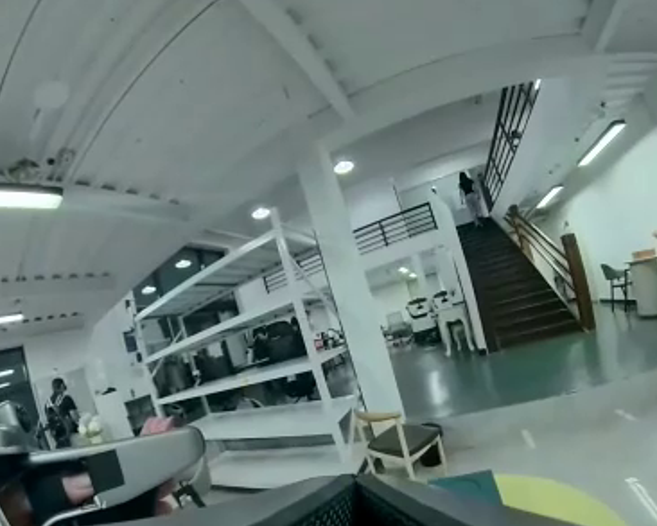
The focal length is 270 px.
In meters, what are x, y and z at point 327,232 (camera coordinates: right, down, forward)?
(-0.009, -0.232, 2.100)

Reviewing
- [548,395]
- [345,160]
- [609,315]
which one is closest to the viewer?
[548,395]

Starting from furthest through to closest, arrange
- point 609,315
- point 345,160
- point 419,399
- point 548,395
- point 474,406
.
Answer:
point 345,160 → point 609,315 → point 419,399 → point 474,406 → point 548,395

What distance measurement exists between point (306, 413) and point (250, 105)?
2309 millimetres

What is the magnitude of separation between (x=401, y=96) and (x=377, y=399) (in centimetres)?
227.2

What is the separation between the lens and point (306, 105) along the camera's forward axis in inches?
82.57

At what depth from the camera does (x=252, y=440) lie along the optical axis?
2.423 meters

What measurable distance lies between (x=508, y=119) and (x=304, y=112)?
12.290ft

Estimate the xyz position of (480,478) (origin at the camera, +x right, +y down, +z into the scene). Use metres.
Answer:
(0.317, 0.435, 0.390)

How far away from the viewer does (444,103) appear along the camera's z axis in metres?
1.966

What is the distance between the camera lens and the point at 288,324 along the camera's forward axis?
277.8 centimetres

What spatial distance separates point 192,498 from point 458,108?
7728 millimetres

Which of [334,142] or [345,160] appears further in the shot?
[345,160]

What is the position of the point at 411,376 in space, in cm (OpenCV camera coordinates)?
(102.6, 136.4, 301.0)

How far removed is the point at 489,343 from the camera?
2.956 m

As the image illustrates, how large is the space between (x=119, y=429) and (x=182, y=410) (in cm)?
154.3

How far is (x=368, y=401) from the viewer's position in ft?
5.911

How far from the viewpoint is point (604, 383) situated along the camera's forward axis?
1.179m

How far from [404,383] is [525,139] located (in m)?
3.610

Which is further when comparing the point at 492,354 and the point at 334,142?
the point at 492,354

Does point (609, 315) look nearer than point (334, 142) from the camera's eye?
No

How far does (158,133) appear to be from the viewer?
1850mm

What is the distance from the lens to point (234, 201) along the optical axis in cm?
258.9
